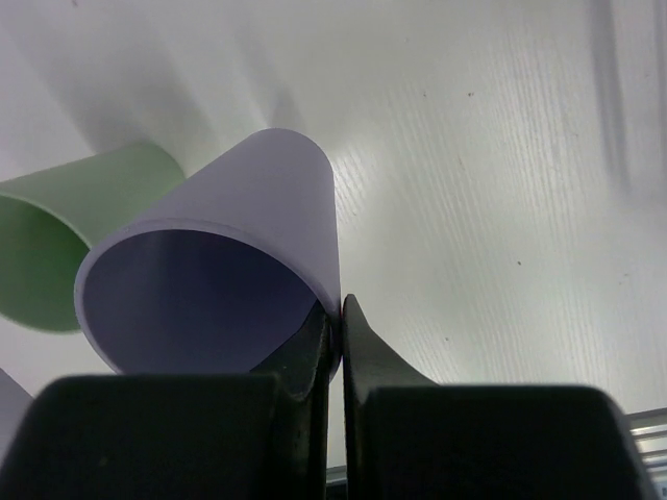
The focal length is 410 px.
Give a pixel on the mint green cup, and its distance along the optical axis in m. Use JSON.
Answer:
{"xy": [64, 240], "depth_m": 0.262}

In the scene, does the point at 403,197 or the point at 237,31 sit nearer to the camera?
the point at 237,31

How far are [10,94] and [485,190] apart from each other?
1.148 ft

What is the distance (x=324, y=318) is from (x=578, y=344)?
326 millimetres

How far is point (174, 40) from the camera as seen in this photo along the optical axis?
264 mm

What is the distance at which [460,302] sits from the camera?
345 millimetres

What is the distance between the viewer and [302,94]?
0.898 feet

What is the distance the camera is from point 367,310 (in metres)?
0.359

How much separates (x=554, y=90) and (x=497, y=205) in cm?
8.4

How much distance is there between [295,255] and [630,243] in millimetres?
298

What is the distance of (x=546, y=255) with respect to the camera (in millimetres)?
316

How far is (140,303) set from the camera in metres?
0.152

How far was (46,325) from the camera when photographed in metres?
0.227

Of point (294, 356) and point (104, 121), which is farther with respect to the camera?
point (104, 121)

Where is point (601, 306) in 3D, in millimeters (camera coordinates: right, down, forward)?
(217, 46, 334)

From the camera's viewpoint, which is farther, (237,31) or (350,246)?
(350,246)

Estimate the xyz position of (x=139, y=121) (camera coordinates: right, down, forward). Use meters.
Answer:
(-0.145, -0.094, 0.293)

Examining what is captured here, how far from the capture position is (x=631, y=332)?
0.344 m
